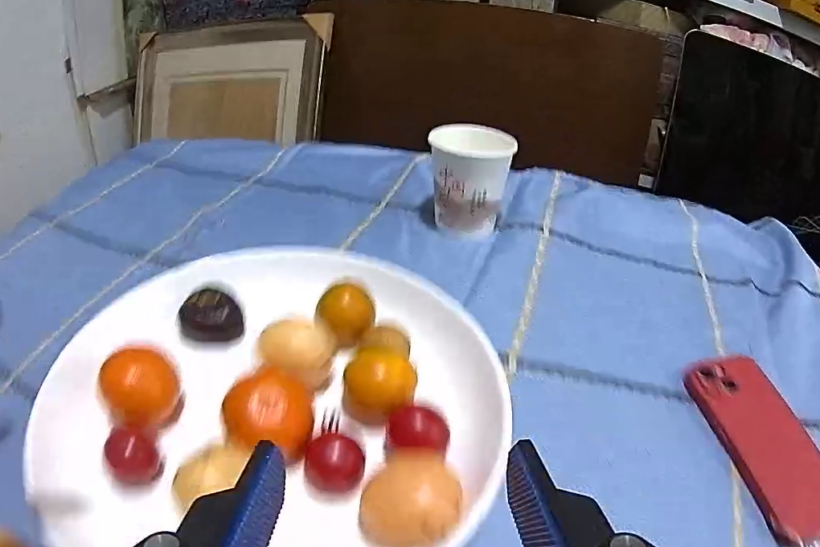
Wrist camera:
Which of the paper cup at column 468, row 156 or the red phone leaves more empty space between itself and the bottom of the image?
the paper cup

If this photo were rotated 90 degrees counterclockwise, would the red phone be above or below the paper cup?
above

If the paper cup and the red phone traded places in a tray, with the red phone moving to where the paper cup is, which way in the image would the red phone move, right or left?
left

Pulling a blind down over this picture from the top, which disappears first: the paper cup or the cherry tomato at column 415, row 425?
the paper cup

